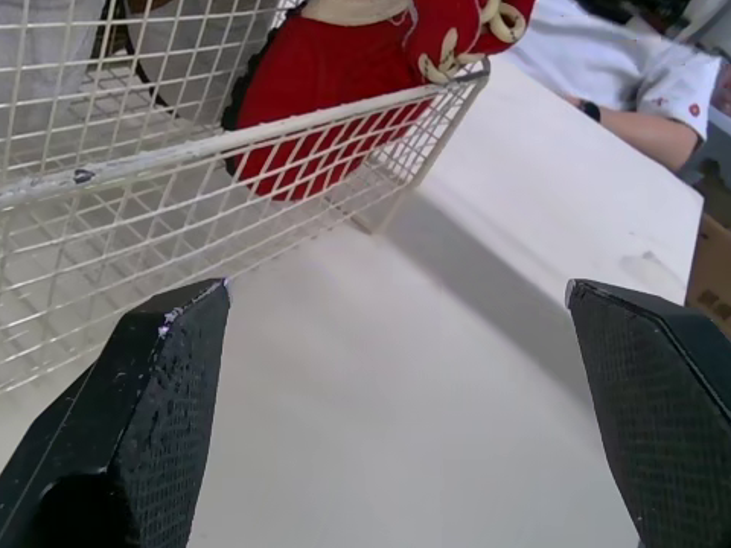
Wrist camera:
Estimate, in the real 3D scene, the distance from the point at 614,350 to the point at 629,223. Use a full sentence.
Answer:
The direct distance between the point at 614,350 and the point at 629,223 works out to 49.8 cm.
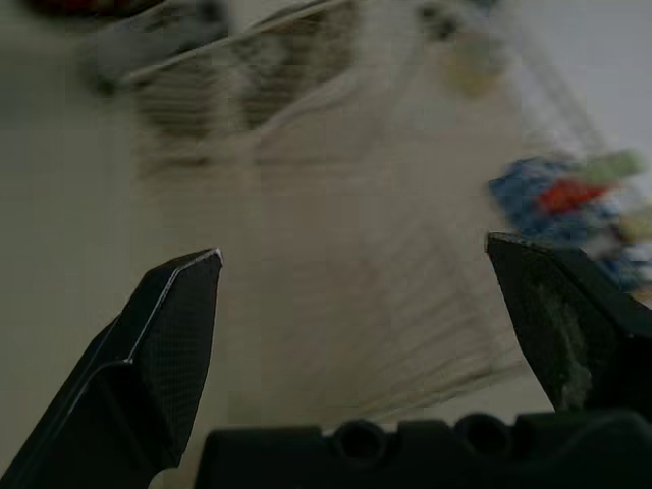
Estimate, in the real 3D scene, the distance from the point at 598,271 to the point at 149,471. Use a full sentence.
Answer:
The direct distance between the point at 598,271 and the point at 149,471 works out to 8.7 cm.
